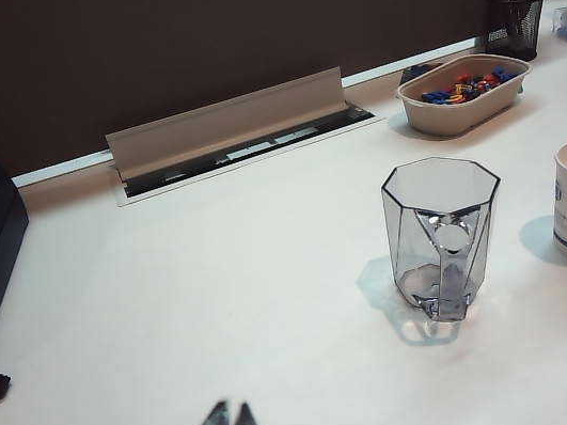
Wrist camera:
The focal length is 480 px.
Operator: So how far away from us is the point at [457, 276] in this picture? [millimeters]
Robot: 319 millimeters.
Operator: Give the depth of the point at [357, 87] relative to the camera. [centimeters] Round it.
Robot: 83 centimeters.
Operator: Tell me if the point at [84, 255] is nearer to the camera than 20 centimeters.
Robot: No.
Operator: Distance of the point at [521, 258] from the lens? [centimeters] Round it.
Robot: 42 centimeters.
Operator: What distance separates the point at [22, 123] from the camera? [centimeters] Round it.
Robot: 65 centimeters.
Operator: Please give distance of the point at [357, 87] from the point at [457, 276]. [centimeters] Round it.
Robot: 57 centimeters.
